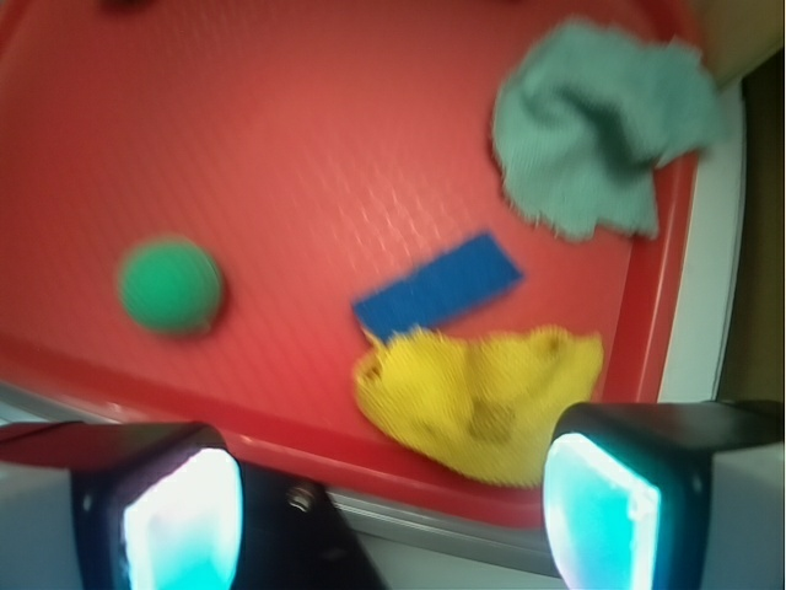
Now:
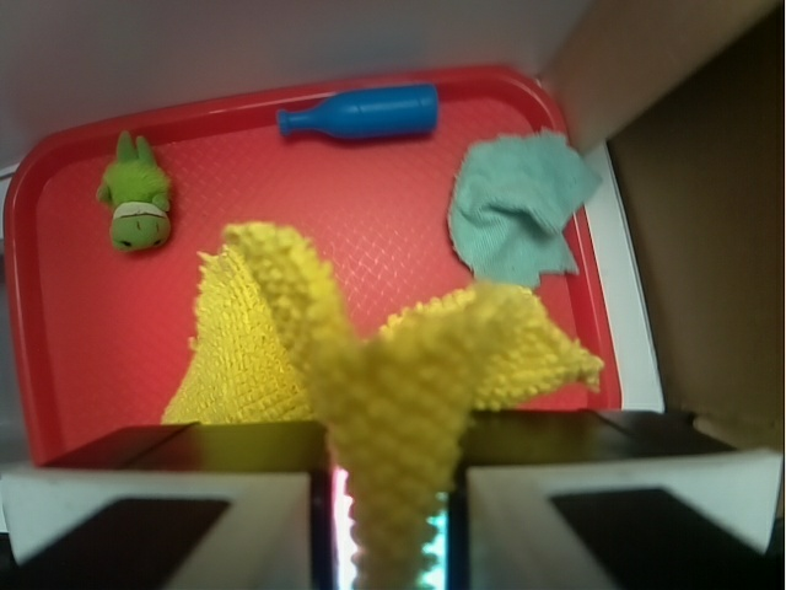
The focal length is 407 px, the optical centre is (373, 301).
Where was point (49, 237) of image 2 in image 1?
out of view
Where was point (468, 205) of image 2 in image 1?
[534, 86]
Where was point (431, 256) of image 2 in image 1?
[457, 138]
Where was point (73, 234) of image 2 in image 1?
out of view
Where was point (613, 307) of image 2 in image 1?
[680, 319]
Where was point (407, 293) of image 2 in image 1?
[402, 172]
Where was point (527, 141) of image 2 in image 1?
[646, 52]
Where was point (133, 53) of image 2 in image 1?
out of view
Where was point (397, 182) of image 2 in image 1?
[452, 30]
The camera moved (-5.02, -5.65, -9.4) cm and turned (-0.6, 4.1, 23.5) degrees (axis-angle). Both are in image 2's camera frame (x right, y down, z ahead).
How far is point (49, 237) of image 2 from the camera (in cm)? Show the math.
Same point in image 1: out of view, so can't triangulate
Depth ≈ 28.6 cm
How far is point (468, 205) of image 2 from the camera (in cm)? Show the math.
Same point in image 1: (534, 86)
Lens distortion: small
With the camera's turn undone = (534, 86) rotated by (0.6, -4.1, -23.5) degrees = (405, 44)
Parallax in y = 44 − 205 = -161 px
Pixels from centre = 44 − 301 = -257 px
Depth = (focal length × move down − pixels from centre × move ahead) / parallax = (407 × (-5.65) − (-257) × (-9.4)) / (-161) = (-2299.55 − 2415.8) / (-161) = -4715.35 / (-161) = 29.3 cm
